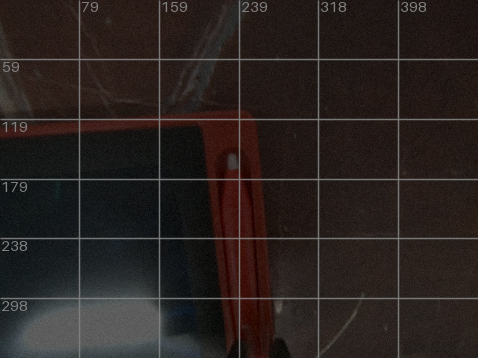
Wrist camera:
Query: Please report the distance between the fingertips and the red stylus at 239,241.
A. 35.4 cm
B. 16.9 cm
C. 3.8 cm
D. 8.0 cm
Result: C
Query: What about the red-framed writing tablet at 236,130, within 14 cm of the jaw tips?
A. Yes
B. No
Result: A
